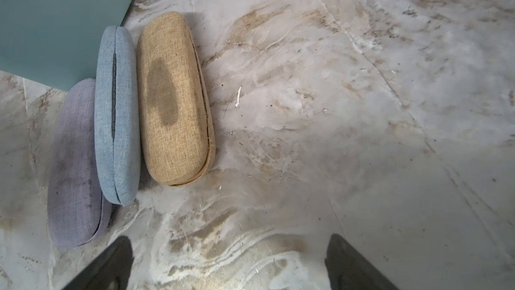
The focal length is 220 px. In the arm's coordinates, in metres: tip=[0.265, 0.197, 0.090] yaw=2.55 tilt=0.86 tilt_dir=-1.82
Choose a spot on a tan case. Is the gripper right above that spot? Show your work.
Tan case: pixel (177, 131)
Going straight down, the gripper lands at: (267, 229)
Gap right in the picture ~ -0.061 m
Gap up in the picture ~ 0.067 m
Picture right, in the arm's axes = (cos(yaw), sin(yaw)) = (cos(2.55), sin(2.55)) = (-0.830, 0.558)
Picture up, in the arm's axes = (-sin(yaw), cos(yaw)) = (-0.558, -0.830)
Move = gap right * picture right + gap up * picture up = -0.061 * (-0.830, 0.558) + 0.067 * (-0.558, -0.830) = (0.013, -0.090) m
Goal = tip + move = (0.265, 0.197) + (0.013, -0.090) = (0.278, 0.107) m
Length of the move = sqrt(0.013**2 + (-0.090)**2) = 0.091 m
Lined up (within 0.02 m)? 0.091 >= 0.02, so no
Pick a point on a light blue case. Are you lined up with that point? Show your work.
Light blue case: pixel (117, 115)
Going straight down, the gripper lands at: (267, 229)
Gap right in the picture ~ -0.105 m
Gap up in the picture ~ 0.079 m
Picture right, in the arm's axes = (cos(yaw), sin(yaw)) = (cos(2.55), sin(2.55)) = (-0.830, 0.558)
Picture up, in the arm's axes = (-sin(yaw), cos(yaw)) = (-0.558, -0.830)
Move = gap right * picture right + gap up * picture up = -0.105 * (-0.830, 0.558) + 0.079 * (-0.558, -0.830) = (0.043, -0.124) m
Goal = tip + move = (0.265, 0.197) + (0.043, -0.124) = (0.308, 0.073) m
Length of the move = sqrt(0.043**2 + (-0.124)**2) = 0.131 m
Lined up (within 0.02 m)? 0.131 >= 0.02, so no
